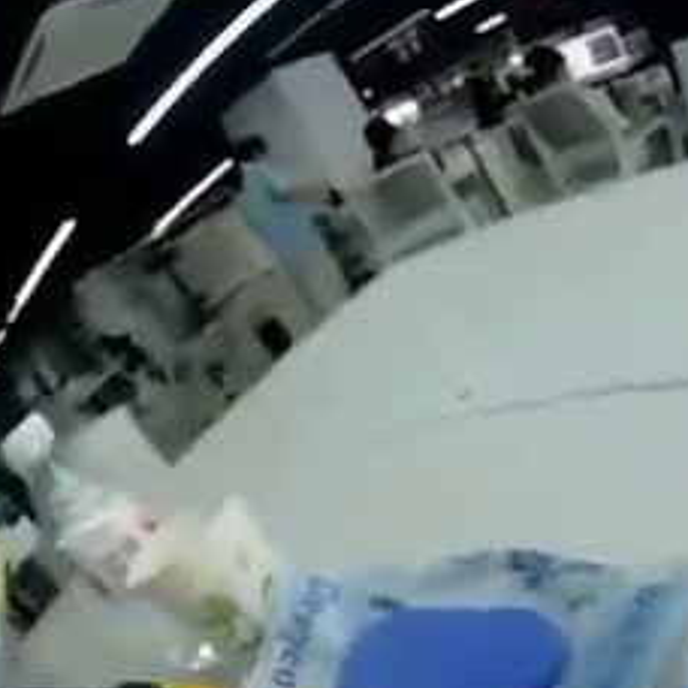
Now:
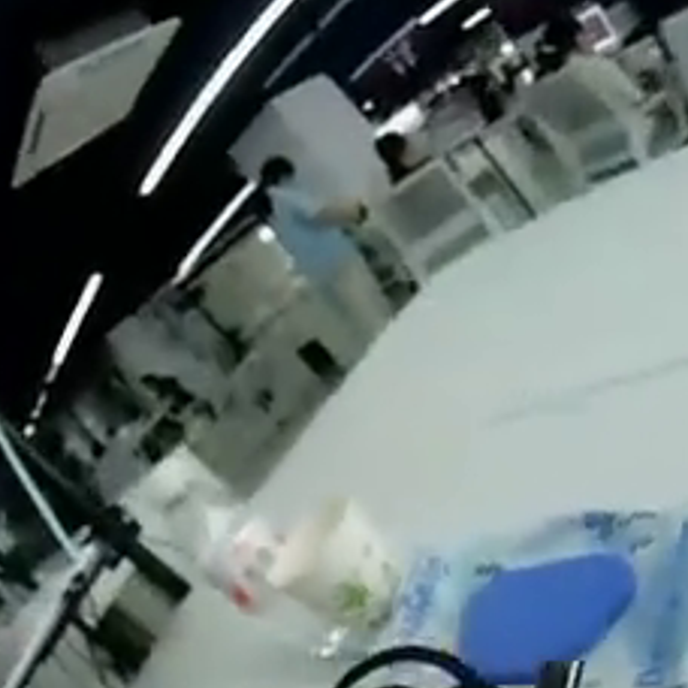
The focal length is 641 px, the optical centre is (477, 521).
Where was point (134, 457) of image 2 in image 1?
[77, 411]
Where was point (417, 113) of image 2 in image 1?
[415, 107]
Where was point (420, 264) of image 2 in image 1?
[390, 254]
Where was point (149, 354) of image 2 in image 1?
[111, 309]
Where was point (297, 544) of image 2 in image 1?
[166, 539]
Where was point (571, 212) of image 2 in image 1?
[544, 218]
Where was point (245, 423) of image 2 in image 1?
[198, 393]
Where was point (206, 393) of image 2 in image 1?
[160, 357]
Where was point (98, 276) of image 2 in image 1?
[72, 222]
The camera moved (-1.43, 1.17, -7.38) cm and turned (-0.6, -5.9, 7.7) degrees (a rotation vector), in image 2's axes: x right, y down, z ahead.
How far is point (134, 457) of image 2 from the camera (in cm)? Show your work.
Match in image 1: (77, 411)
Lens distortion: too large to triangulate
Estimated depth ≈ 481.9 cm
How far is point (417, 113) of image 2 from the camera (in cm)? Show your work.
Match in image 1: (415, 107)
Lens distortion: too large to triangulate
Estimated depth ≈ 310.7 cm
